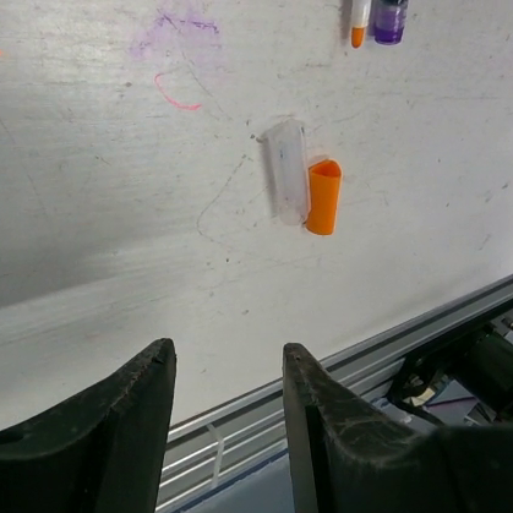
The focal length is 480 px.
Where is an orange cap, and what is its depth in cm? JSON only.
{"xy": [325, 174], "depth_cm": 19.2}
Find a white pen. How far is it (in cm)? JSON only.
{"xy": [358, 29], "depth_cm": 15.4}
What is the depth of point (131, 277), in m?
0.17
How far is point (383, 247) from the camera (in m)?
0.27
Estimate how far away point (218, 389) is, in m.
0.26
